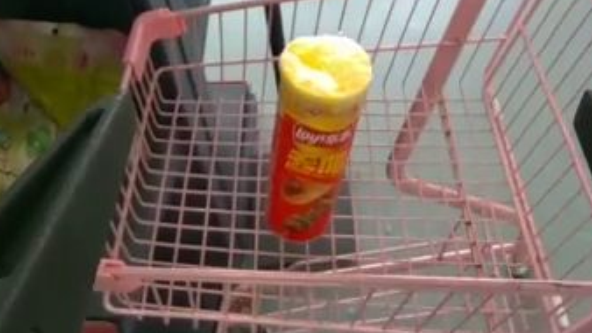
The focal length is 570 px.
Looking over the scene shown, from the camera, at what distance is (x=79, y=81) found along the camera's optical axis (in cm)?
65.2

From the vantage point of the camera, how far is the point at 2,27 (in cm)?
63.0

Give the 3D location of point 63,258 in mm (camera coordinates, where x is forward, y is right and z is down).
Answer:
(94, -37, 15)

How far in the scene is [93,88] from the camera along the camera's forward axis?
2.145 feet

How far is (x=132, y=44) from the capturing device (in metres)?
0.57

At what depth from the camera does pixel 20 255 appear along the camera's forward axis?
0.09 meters

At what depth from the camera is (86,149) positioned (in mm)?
107

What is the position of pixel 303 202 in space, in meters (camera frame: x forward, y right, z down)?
(0.518, 0.009, 0.032)

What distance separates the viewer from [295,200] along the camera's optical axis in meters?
0.52

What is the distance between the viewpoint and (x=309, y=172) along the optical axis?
48.3cm

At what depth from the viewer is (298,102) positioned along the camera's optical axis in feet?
1.37
